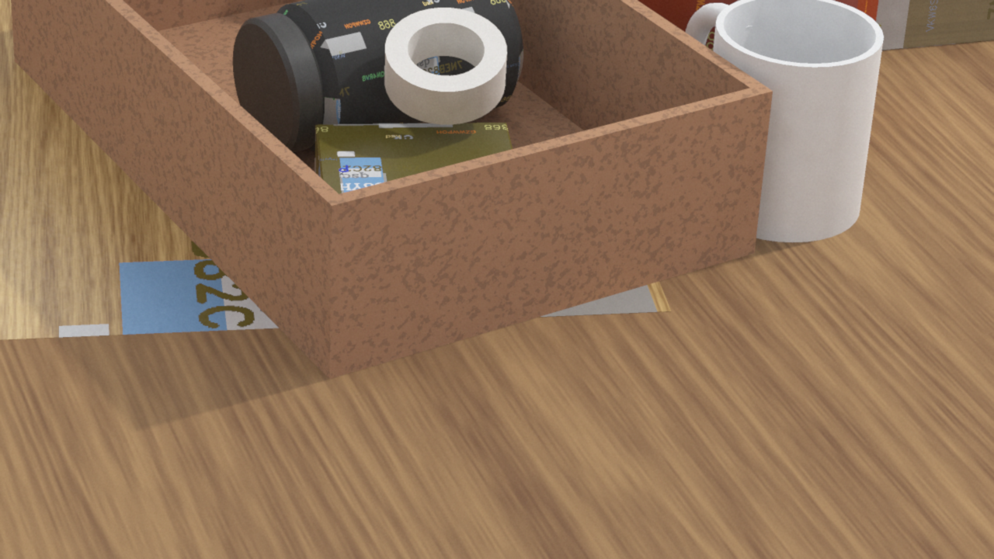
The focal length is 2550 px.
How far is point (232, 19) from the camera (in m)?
1.215
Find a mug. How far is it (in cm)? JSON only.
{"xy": [804, 105], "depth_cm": 103.0}
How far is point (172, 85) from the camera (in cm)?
102.1
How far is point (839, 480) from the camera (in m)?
0.919
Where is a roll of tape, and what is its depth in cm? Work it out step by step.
Location: (441, 90)
Edges: (385, 66), (505, 66)
Size in the image = 505 − 385 = 120 px
Real size ≈ 5.0 cm
Distance from the camera = focal length × real size ÷ size in the image = 2550 × 5.0 ÷ 120 = 106.2 cm
